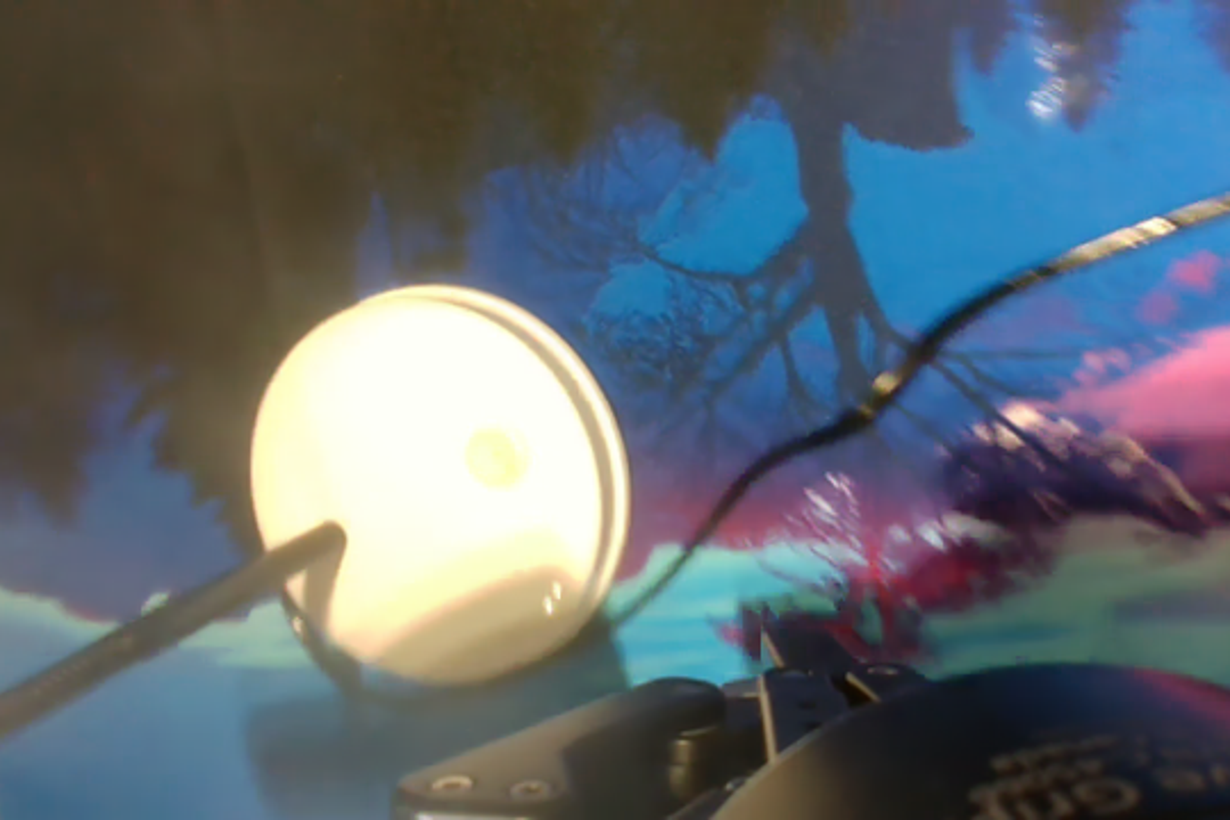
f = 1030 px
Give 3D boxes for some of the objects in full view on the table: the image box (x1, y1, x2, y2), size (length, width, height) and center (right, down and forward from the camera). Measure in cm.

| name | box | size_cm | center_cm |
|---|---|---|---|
| white round lamp base | [253, 287, 631, 686] | [13.5, 13.2, 3.0] | [-6.1, 2.7, 36.4] |

